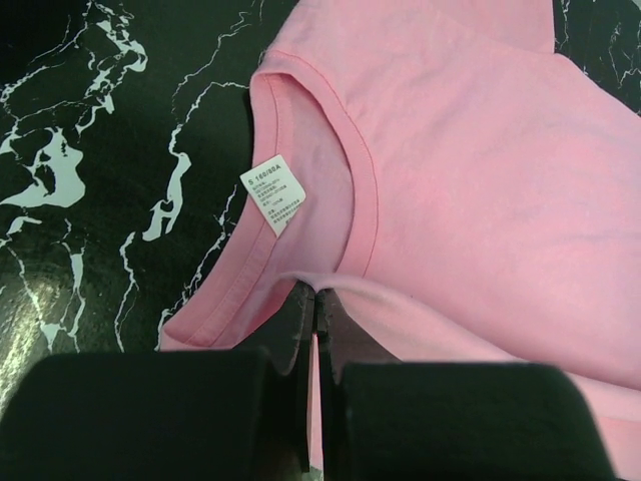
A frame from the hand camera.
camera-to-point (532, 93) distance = 13.5 in.
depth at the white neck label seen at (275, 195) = 9.0 in.
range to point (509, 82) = 13.1 in.
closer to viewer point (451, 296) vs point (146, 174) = Point (146, 174).
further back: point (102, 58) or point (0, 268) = Point (102, 58).
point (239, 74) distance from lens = 9.2 in.
